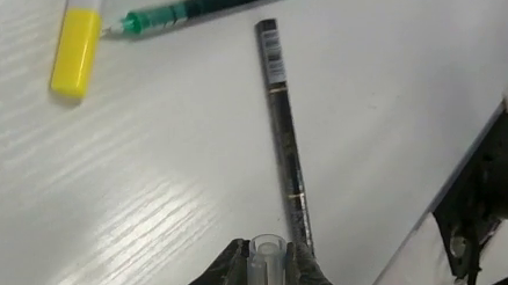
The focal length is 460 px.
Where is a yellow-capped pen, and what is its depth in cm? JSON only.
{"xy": [80, 28], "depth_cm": 16.4}
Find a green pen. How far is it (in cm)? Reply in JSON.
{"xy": [155, 19], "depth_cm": 18.5}
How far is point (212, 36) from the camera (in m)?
0.213
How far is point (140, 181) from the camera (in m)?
0.190
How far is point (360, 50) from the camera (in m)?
0.298
